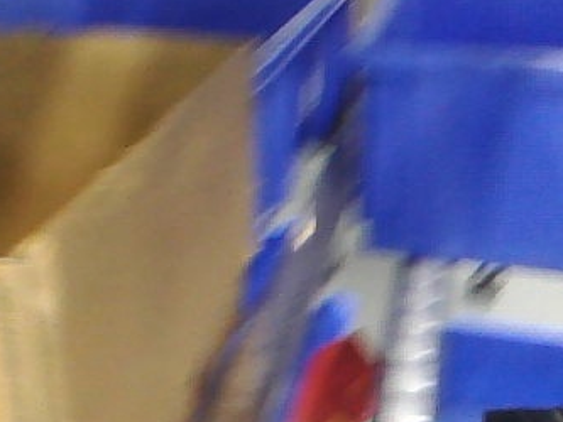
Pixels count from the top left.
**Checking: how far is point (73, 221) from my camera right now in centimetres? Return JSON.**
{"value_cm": 28}

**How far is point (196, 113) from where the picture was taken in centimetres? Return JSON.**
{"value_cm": 41}

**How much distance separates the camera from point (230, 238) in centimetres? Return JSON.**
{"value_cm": 50}

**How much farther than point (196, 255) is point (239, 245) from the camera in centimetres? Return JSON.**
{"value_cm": 9}

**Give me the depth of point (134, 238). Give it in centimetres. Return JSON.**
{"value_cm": 34}

